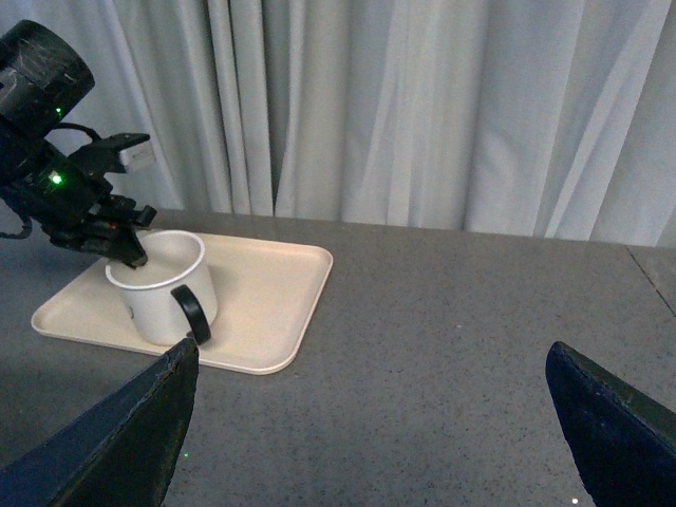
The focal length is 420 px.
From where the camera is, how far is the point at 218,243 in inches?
24.28

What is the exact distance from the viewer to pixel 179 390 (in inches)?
3.45

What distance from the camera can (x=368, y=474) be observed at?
0.323 meters

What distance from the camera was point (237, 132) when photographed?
2.003ft

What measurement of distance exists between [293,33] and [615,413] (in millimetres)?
556

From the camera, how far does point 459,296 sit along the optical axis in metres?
0.512

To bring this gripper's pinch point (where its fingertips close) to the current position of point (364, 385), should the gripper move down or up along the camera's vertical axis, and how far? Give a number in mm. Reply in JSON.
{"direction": "down", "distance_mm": 97}

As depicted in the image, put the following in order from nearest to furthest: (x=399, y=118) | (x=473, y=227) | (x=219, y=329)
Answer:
(x=219, y=329) < (x=399, y=118) < (x=473, y=227)

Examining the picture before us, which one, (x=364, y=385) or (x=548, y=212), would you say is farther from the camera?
(x=548, y=212)

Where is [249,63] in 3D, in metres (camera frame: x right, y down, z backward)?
(-0.117, -0.258, -0.554)

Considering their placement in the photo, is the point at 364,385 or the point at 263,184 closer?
the point at 364,385

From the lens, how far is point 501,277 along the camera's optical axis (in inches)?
21.42

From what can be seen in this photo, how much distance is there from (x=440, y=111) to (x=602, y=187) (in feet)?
0.772

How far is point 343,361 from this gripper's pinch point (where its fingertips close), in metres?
0.332

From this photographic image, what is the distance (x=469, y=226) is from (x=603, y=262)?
0.609 ft

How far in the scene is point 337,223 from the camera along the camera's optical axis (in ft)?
2.220

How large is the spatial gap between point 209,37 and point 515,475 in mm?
599

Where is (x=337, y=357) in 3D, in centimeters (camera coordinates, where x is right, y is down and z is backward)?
(-0.1, 10.0, -42.6)

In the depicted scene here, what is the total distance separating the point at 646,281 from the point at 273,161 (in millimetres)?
539

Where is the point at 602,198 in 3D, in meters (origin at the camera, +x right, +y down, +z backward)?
(0.354, -0.081, -0.559)

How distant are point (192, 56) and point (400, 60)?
0.899 ft

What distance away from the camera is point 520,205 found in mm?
594

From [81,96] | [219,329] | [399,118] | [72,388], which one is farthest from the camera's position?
[399,118]

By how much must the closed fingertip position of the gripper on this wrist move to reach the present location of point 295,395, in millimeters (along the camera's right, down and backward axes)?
(-48, 104, -287)

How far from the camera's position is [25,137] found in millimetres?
322

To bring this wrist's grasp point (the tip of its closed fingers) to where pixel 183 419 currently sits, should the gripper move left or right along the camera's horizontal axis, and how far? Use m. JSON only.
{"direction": "left", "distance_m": 0.042}

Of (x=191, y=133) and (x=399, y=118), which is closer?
(x=399, y=118)
